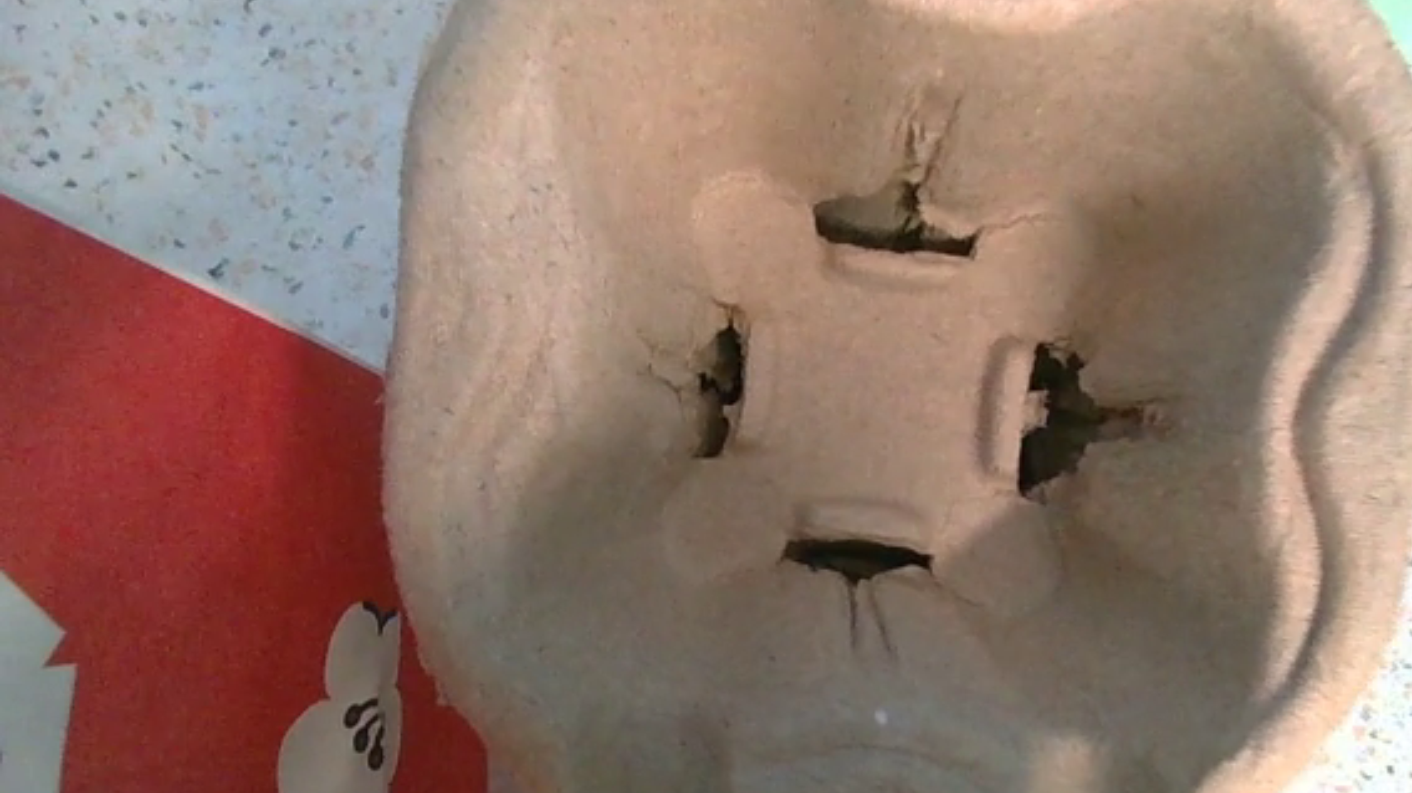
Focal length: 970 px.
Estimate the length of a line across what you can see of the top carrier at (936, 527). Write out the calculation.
Physical size ≈ 10.3 cm
Opposite edges: (389, 527), (1410, 527)
Size in the image = 1410 − 389 = 1021 px
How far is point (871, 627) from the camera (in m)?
0.12
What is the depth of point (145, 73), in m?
0.21
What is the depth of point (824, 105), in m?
0.12
